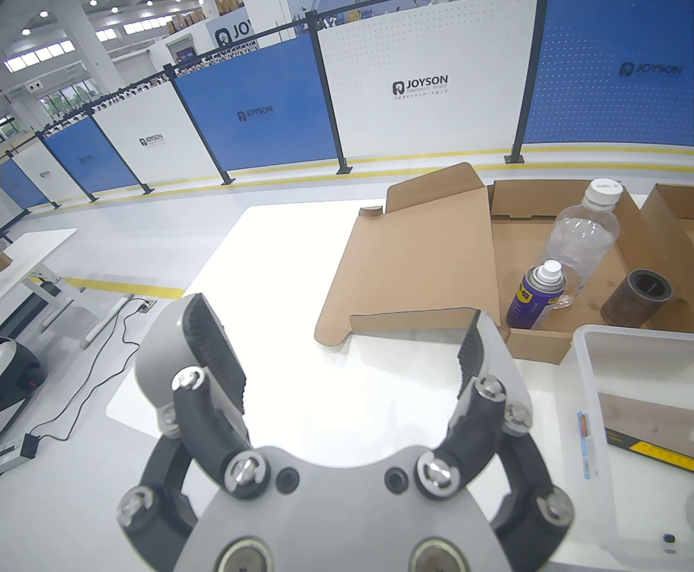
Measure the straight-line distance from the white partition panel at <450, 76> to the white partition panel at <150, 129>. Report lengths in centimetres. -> 312.5 cm
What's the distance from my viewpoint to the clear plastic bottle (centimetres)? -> 27.0 cm
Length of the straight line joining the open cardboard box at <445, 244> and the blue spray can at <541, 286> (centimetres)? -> 16.9 cm
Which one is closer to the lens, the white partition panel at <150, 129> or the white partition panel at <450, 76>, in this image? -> the white partition panel at <450, 76>
